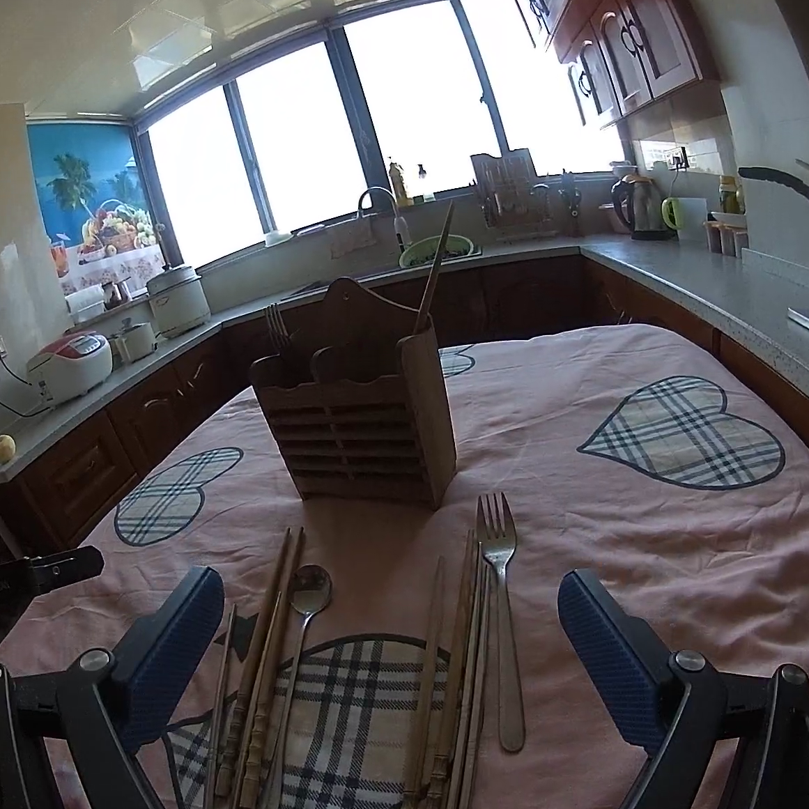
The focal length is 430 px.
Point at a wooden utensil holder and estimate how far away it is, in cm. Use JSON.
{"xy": [380, 437], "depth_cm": 33.4}
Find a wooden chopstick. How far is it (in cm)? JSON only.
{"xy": [419, 733], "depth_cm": 18.5}
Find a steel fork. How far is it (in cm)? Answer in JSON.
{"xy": [497, 535], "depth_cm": 30.0}
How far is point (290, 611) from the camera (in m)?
0.28
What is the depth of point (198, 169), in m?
1.97
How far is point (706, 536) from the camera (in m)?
0.23
